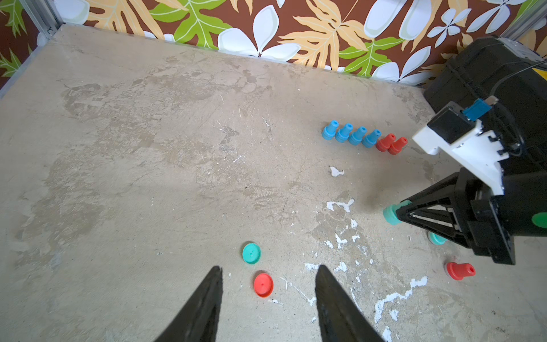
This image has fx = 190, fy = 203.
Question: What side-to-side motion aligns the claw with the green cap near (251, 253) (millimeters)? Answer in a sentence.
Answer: The lateral move that lines the hand up with the green cap near (251, 253) is 28 millimeters to the left.

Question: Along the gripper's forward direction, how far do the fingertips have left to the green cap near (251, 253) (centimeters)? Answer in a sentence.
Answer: To be level with the green cap near (251, 253), the gripper must still advance 13.0 centimeters.

